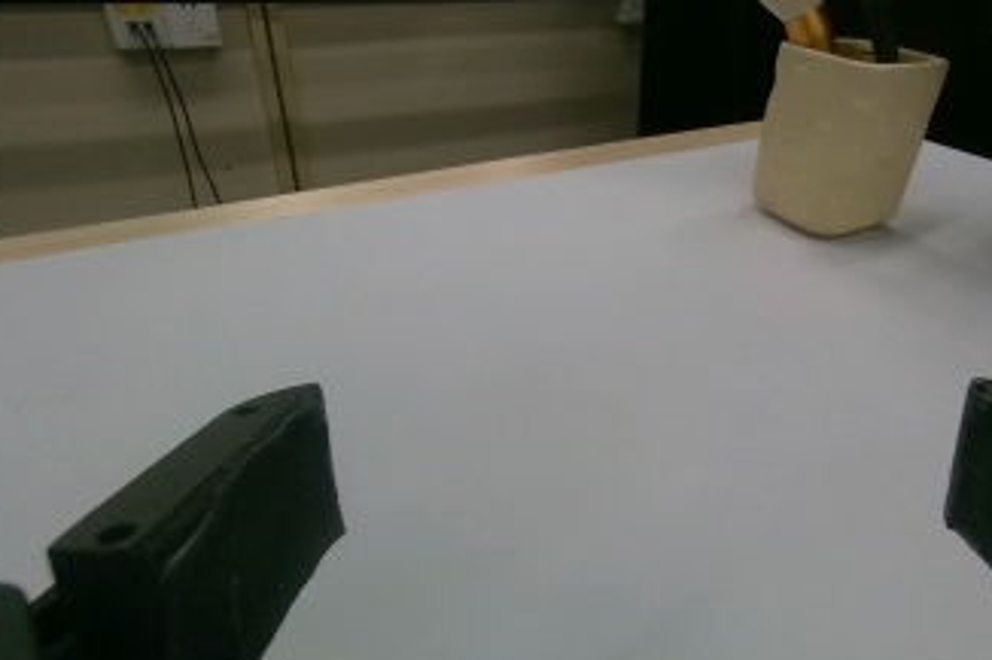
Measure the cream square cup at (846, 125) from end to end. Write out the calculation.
Real size ≈ 13.3 cm
Edges: (821, 234), (866, 45)
Apparent size = sqrt((866 - 821)^2 + (234 - 45)^2) = 194 px
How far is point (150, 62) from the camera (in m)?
1.17
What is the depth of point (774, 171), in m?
0.43
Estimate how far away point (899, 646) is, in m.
0.19
